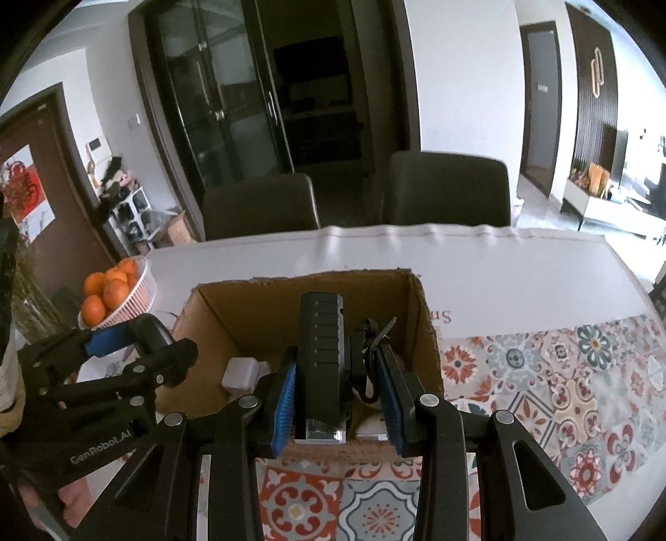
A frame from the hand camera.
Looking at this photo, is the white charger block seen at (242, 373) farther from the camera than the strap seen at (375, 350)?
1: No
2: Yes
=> 2: Yes
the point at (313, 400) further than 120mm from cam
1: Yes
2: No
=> 2: No
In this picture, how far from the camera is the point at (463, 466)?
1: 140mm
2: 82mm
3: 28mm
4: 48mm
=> 4: 48mm
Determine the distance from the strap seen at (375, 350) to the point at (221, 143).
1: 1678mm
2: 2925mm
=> 1: 1678mm
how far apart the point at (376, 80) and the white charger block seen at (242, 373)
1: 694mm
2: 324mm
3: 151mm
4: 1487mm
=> 4: 1487mm
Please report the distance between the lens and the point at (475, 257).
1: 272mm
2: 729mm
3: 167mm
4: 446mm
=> 4: 446mm
